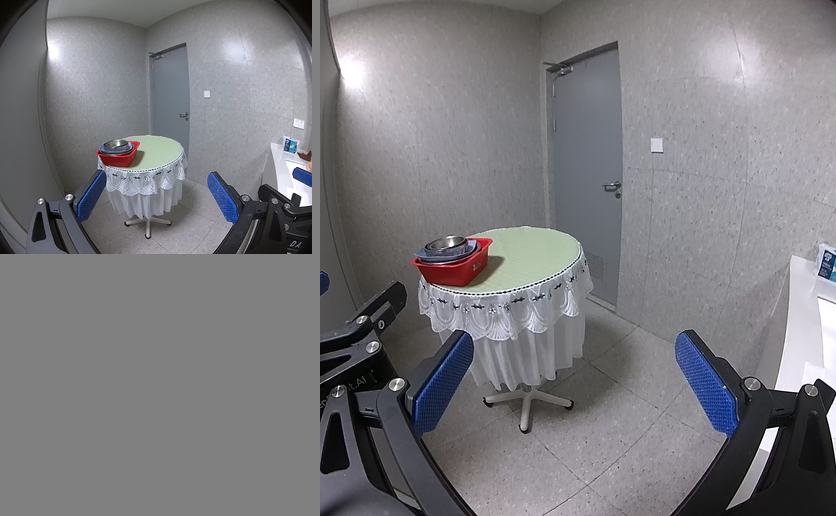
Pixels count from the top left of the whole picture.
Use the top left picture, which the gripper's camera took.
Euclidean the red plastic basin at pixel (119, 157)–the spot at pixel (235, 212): 51.7cm
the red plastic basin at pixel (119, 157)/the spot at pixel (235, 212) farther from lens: The red plastic basin at pixel (119, 157)
